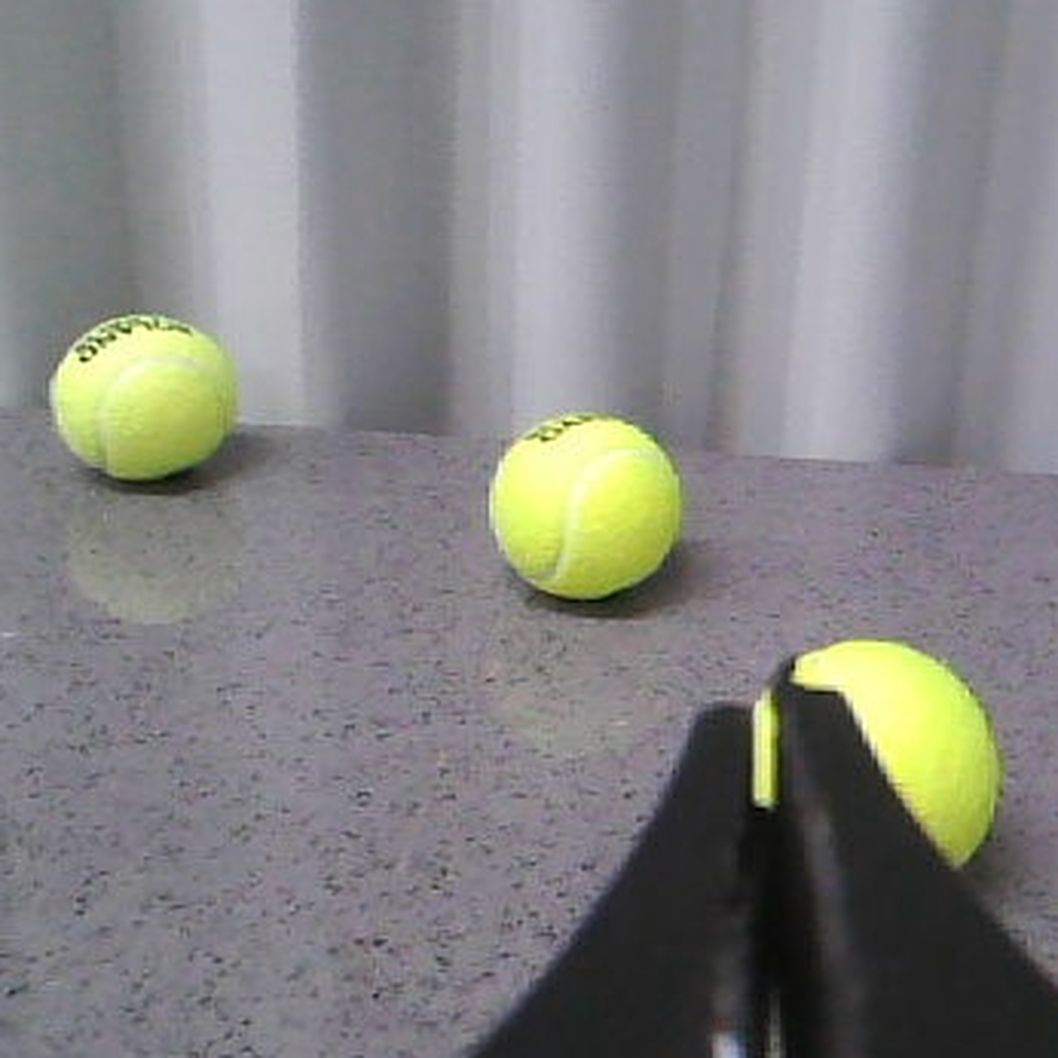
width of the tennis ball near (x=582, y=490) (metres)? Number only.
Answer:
0.067
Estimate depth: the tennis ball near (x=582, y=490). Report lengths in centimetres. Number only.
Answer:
51.4
